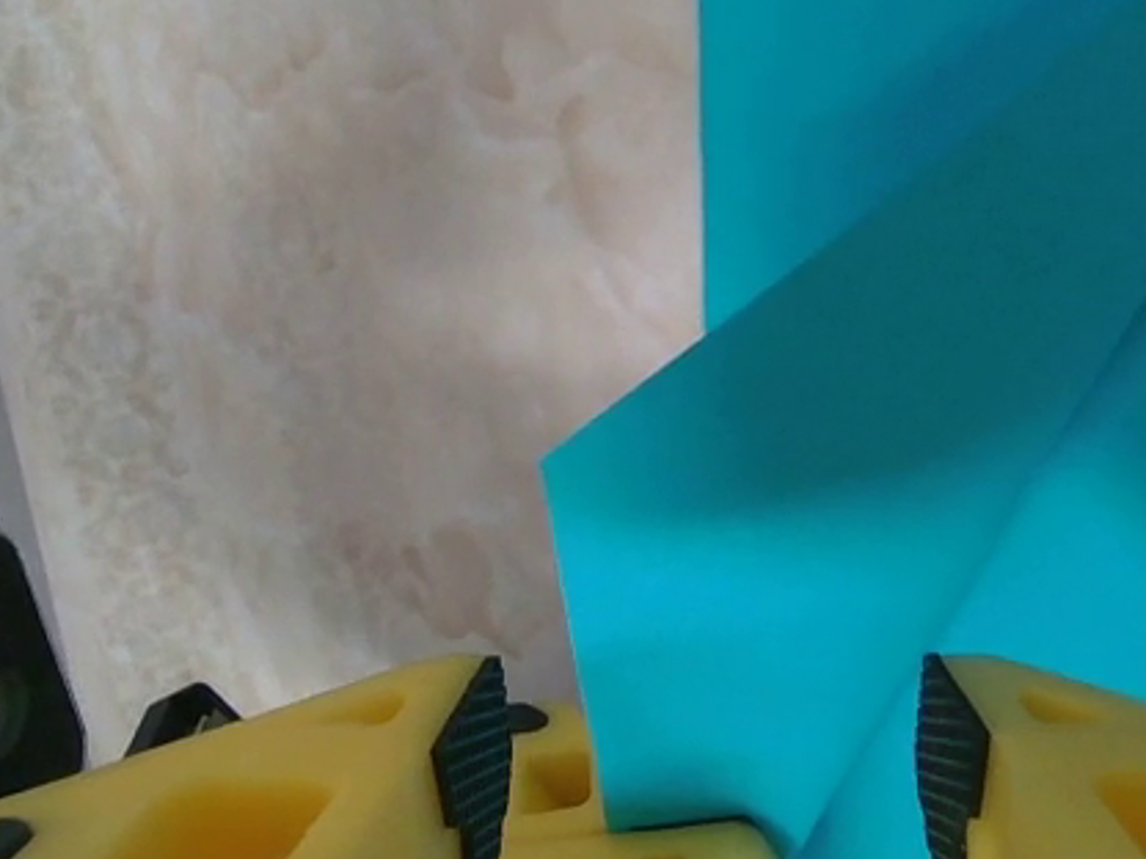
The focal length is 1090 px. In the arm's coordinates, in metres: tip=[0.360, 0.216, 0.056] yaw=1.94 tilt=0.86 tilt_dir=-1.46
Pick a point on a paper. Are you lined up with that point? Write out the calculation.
Paper: pixel (998, 45)
Going straight down, the gripper lands at: (981, 559)
Gap right in the picture ≈ -0.002 m
Gap up in the picture ≈ 0.055 m
Picture right, in the arm's axes = (cos(yaw), sin(yaw)) = (cos(1.94), sin(1.94)) = (-0.361, 0.933)
Picture up, in the arm's axes = (-sin(yaw), cos(yaw)) = (-0.933, -0.361)
Move = gap right × picture right + gap up × picture up = -0.002 × (-0.361, 0.933) + 0.055 × (-0.933, -0.361) = (-0.051, -0.022) m
Goal = tip + move = (0.360, 0.216) + (-0.051, -0.022) = (0.309, 0.194) m
Distance to move = √((-0.051)² + (-0.022)²) = 0.056 m
Lined up (within 0.02 m)? 0.056 ≥ 0.02, so no
